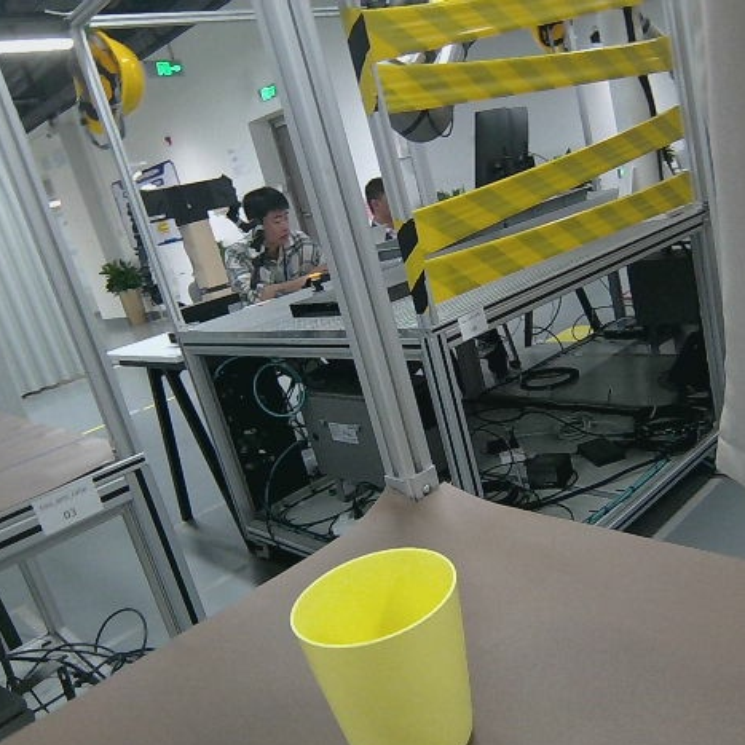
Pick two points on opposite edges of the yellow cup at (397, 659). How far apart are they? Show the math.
Physical size ≈ 7.0 cm
Edges: (312, 670), (464, 651)
Size in pixels = √((464 - 312)² + (670 - 651)²) = 153 px
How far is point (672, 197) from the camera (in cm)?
214.5
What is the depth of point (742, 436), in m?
1.027
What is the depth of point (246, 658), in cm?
47.8
